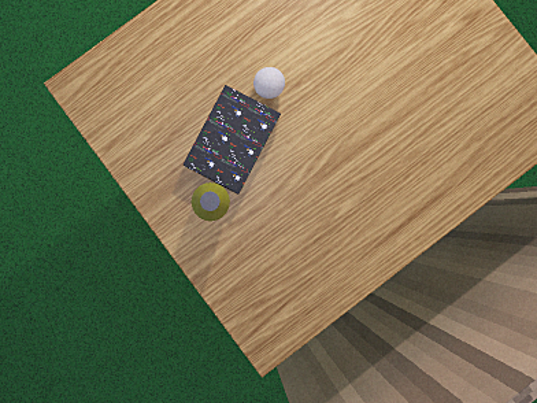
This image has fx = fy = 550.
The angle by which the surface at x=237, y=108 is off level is 0 deg.
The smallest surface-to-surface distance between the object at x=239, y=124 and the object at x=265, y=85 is 0.012 m.
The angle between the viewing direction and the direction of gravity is 5 deg.
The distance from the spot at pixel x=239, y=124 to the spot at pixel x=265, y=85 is 0.082 m.
